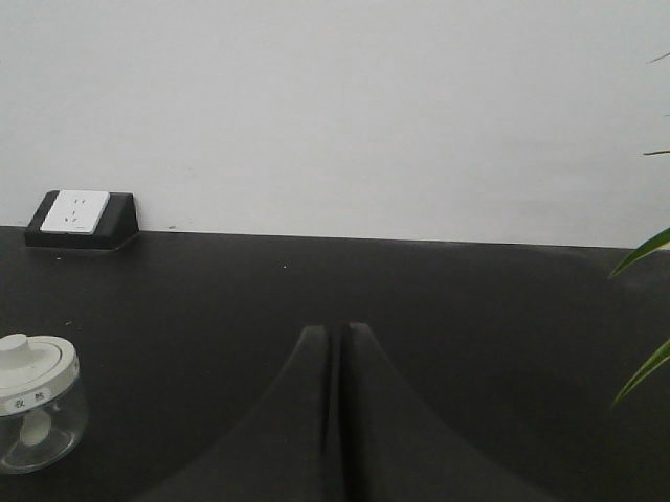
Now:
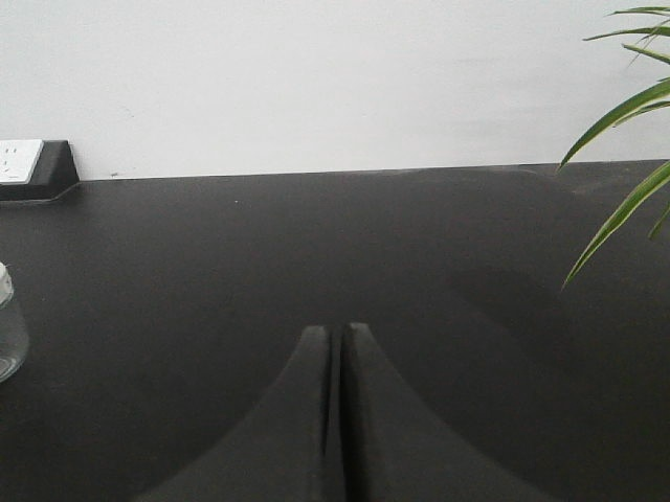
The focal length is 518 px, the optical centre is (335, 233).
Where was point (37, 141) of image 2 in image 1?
[104, 193]
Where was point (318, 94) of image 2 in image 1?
[371, 165]
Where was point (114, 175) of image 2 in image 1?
[172, 227]
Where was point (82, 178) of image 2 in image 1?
[142, 229]
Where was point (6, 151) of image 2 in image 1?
[75, 201]
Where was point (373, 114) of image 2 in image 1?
[423, 187]
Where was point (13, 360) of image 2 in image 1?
[72, 434]
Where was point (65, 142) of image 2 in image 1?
[129, 195]
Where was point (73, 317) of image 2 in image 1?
[128, 386]
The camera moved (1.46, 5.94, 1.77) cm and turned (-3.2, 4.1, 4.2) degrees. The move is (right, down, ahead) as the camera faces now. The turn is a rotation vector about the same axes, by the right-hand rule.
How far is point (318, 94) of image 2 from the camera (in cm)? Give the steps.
Same point in image 1: (371, 165)
Lens distortion: small
Without the rotation = (371, 165) rotated by (3.2, -4.1, -4.2) degrees = (328, 134)
Shift in y = 134 − 94 = 40 px
Pixels from centre = 134 − 233 = -99 px
Depth = (focal length × move down − pixels from centre × move ahead) / shift = (518 × 5.94 − (-99) × 1.77) / 40 = (3076.92 − (-175.23)) / 40 = 3252.15 / 40 = 81.3 cm
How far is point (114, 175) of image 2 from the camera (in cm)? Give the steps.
Same point in image 1: (172, 227)
Lens distortion: small
Without the rotation = (172, 227) rotated by (3.2, -4.1, -4.2) degrees = (129, 211)
Shift in y = 211 − 175 = 36 px
Pixels from centre = 211 − 233 = -22 px
Depth = (focal length × move down − pixels from centre × move ahead) / shift = (518 × 5.94 − (-22) × 1.77) / 36 = (3076.92 − (-38.94)) / 36 = 3115.86 / 36 = 86.6 cm
